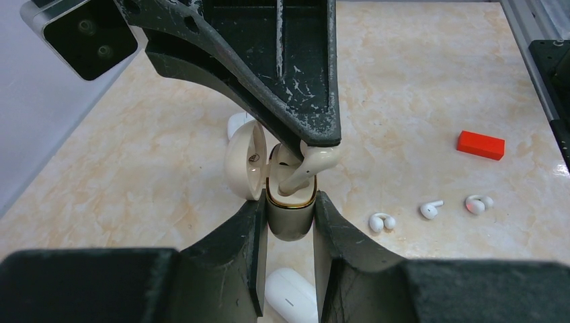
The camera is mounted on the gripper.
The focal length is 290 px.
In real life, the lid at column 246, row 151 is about 3 cm long.
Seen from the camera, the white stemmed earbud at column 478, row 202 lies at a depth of 32 cm.
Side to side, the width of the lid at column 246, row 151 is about 2 cm.
